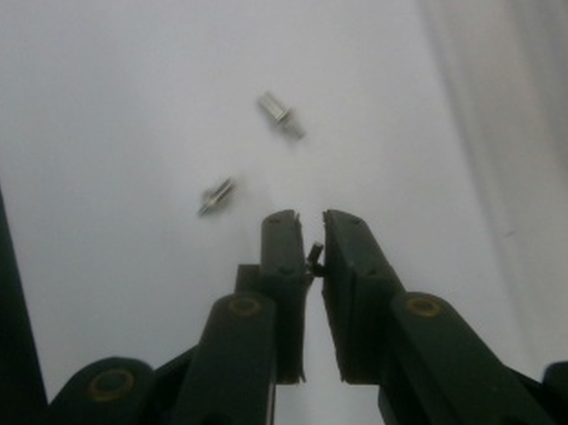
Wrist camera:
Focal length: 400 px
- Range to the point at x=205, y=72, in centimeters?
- About 14.7 centimeters.
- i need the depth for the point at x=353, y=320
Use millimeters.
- About 76 millimeters.
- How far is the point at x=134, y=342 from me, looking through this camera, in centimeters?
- About 13.7 centimeters.
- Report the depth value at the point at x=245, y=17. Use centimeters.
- About 15.0 centimeters.
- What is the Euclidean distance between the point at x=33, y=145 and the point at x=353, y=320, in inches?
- About 5.1 inches.
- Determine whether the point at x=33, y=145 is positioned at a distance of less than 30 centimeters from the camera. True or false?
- True.
